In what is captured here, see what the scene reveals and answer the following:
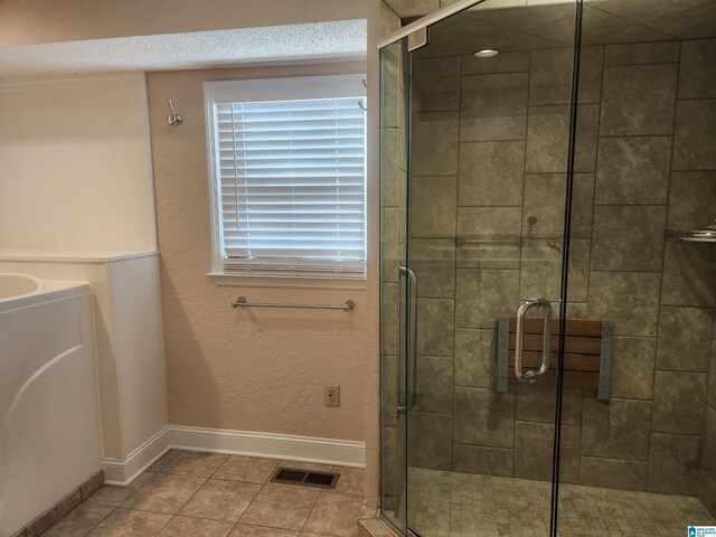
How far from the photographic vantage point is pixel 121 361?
2119 mm

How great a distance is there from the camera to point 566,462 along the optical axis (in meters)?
2.08

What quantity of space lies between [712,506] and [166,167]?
3050 mm

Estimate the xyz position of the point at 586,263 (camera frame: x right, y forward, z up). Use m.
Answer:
(1.04, 1.98, 0.02)

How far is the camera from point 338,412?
233 cm

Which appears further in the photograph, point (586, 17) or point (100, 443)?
point (100, 443)

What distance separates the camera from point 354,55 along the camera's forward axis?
6.87 ft

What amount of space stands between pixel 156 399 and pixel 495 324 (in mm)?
1843

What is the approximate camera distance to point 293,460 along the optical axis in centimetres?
239

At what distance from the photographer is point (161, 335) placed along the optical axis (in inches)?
96.6

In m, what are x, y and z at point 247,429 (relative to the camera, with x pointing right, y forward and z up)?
(-0.62, 2.44, -0.90)

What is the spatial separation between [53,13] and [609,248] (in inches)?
103

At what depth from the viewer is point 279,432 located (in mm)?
2406

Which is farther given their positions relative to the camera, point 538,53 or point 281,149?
point 281,149

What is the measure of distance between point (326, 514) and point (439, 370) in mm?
817

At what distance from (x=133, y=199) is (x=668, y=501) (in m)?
3.02

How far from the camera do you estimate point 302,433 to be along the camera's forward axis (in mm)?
2381

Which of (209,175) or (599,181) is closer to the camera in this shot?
(599,181)

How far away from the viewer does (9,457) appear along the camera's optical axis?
1.67 metres

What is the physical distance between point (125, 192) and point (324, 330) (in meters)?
1.33

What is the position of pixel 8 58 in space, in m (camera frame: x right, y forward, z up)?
(-1.66, 2.06, 0.99)
